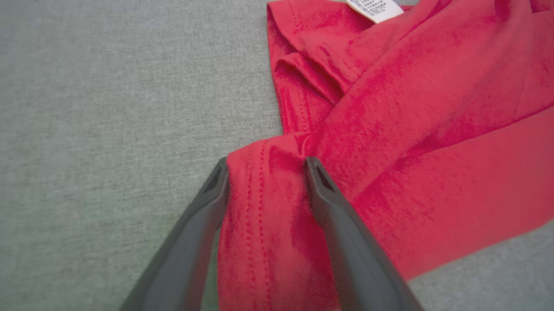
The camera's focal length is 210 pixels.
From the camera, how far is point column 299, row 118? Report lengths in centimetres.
11.6cm

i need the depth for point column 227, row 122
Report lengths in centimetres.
11.4cm

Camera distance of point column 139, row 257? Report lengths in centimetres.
8.7cm

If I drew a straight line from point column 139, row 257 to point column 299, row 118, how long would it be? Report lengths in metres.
0.098m

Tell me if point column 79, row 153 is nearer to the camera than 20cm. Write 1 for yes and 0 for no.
1

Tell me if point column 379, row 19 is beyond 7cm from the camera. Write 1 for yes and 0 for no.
1

